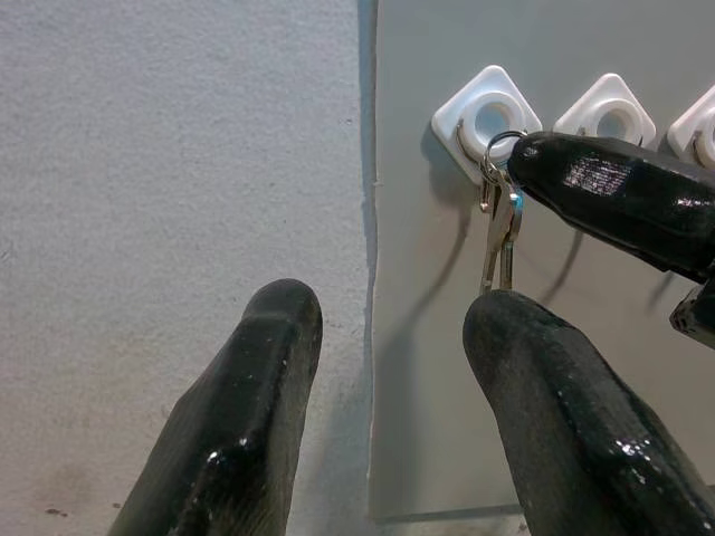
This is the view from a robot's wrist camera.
(1) Figure out the depth difference between pixel (21, 516) and the closer pixel (518, 354)
No need to be exact. Tell me briefly.
Solution: 129 millimetres behind.
(2) What's the range from the camera to pixel (296, 409)? No need to be exact. Tell me briefly.
Solution: Estimated at 78 millimetres.
(3) Using depth, how far is pixel (296, 409) from pixel (473, 212)? No need to be exact. Answer in a sentence.
Solution: The distance is about 158 millimetres.
(4) What's the as-the-crow-flies distance from pixel (21, 516) to pixel (518, 354)? No need to be exact. Answer in a sentence.
Solution: I get 244 millimetres.
(5) Please verify whether the lens is less than 100 millimetres from pixel (118, 335).
Solution: no
(6) In this picture, how far from the camera is pixel (473, 212)? No need to be exact. Answer in a sentence.
Solution: I'd say 213 millimetres.
(7) Would you say pixel (133, 208) or pixel (584, 162) is farther from the camera? Answer in a sentence.
Solution: Pixel (133, 208), it's more distant.
